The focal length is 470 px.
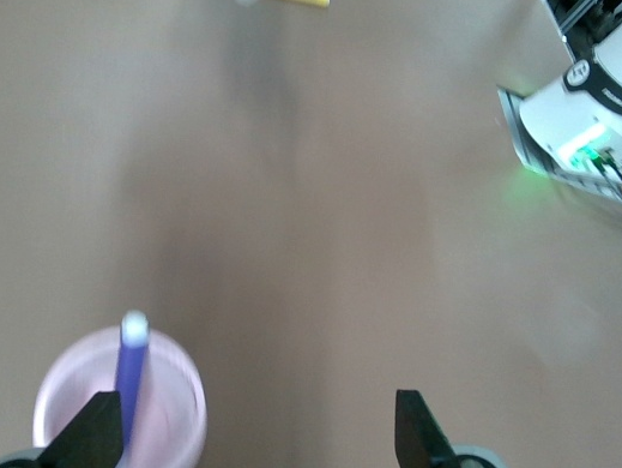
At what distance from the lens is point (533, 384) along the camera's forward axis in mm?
503

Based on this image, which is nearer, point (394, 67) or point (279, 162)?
point (279, 162)

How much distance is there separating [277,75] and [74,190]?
0.304 metres

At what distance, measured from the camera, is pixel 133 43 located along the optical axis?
0.527 metres

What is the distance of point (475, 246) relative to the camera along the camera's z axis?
59.0 cm

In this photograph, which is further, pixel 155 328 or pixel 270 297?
pixel 270 297

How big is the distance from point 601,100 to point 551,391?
0.416m

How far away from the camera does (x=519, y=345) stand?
0.524m

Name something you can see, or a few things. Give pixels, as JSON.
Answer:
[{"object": "holder", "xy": [171, 442]}]

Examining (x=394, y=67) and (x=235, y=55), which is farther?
(x=394, y=67)

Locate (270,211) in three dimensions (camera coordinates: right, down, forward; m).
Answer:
(-0.043, -0.024, 0.488)

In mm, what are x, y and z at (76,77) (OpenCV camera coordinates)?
(-247, -164, 470)

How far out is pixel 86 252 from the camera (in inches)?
14.89

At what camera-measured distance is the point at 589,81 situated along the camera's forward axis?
668 mm

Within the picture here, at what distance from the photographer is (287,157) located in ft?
1.757

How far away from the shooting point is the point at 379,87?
682 mm

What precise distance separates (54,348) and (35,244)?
9.0 centimetres

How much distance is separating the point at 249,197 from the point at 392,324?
0.640 feet
